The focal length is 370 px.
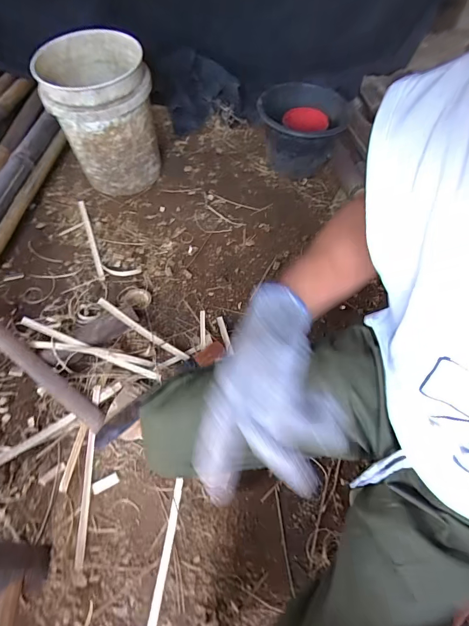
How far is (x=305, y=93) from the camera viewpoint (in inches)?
47.52

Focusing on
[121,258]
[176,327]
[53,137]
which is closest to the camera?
[176,327]

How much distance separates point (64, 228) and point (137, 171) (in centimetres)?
29.3

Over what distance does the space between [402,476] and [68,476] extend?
0.627 metres

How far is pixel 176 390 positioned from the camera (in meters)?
0.472

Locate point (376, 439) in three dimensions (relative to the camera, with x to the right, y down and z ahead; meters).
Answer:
(0.181, 0.161, 0.472)

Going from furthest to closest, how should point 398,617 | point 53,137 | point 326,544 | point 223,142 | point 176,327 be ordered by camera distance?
1. point 223,142
2. point 53,137
3. point 176,327
4. point 326,544
5. point 398,617

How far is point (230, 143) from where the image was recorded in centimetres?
139.2

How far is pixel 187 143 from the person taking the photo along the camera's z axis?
4.546 ft

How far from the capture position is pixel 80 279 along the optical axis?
1044mm

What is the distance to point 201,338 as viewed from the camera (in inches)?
36.23

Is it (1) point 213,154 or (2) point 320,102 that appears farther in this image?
(1) point 213,154

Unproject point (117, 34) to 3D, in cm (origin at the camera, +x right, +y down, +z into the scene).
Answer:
(-32.4, -77.2, 102.9)

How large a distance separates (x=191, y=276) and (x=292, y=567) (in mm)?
723

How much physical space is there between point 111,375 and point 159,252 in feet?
1.380

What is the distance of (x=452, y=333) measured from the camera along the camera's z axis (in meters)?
0.330

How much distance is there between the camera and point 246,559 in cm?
65.6

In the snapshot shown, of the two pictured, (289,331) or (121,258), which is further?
(121,258)

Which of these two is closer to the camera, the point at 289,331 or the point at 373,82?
the point at 289,331

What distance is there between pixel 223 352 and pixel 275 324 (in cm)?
55.6

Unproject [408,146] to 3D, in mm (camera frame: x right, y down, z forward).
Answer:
(124, -118, 263)

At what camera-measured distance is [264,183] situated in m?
1.245

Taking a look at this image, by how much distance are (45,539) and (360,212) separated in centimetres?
77.2
